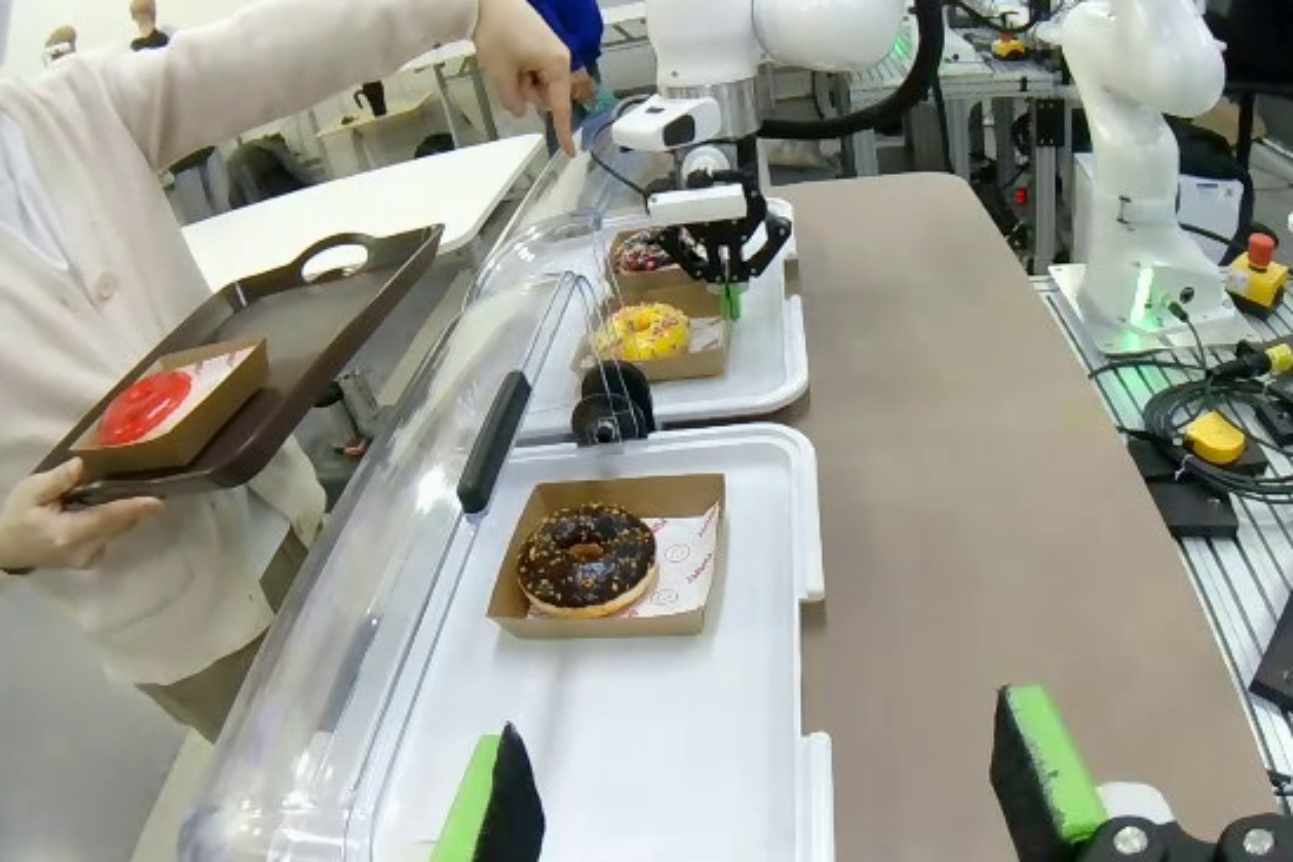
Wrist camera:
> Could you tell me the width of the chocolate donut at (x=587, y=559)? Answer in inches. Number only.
3.6
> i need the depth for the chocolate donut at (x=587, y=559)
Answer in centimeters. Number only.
55.3
